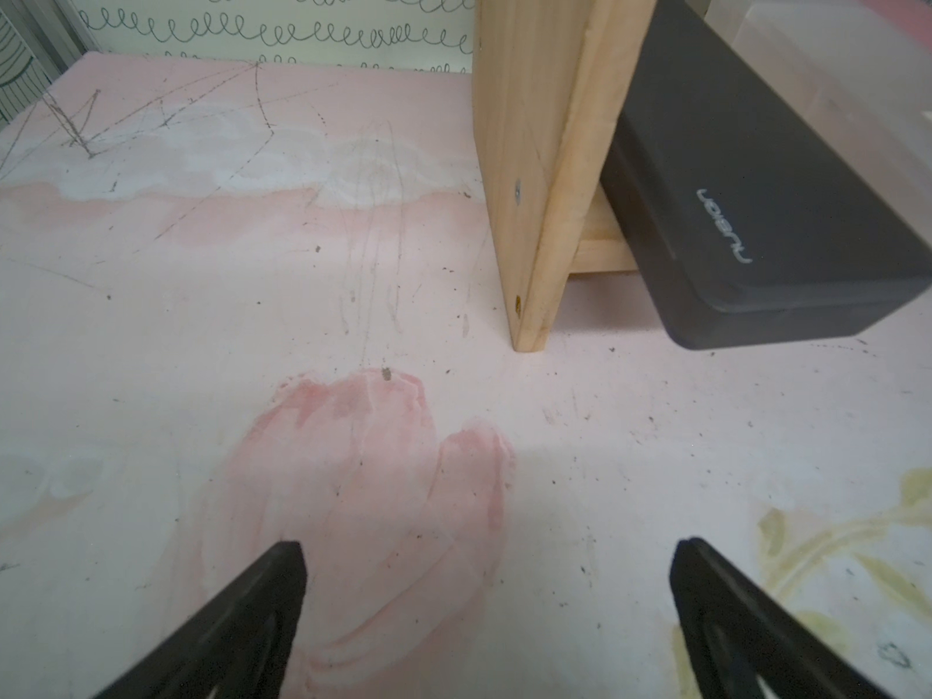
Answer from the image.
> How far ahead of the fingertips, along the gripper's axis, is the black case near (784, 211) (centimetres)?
5.3 centimetres.
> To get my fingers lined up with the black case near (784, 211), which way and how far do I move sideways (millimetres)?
Right 85 millimetres.
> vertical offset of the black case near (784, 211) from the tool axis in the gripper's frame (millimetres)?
Up 68 millimetres.
